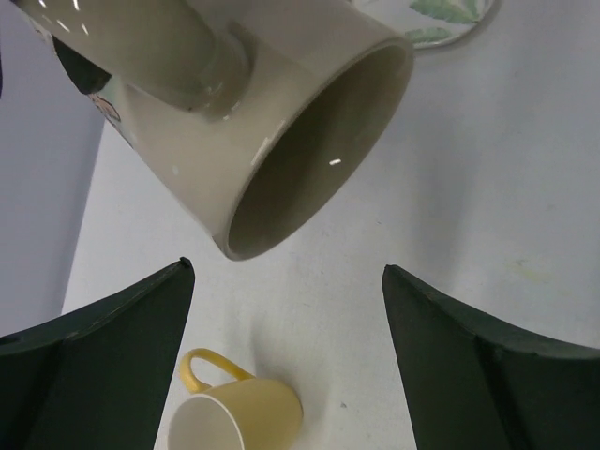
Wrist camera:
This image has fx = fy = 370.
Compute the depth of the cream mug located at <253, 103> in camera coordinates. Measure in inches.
4.3
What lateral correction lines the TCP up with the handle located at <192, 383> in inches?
left 3.1
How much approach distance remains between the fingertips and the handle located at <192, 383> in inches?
0.3
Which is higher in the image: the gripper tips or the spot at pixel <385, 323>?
the gripper tips
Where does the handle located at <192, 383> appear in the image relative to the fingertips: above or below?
below
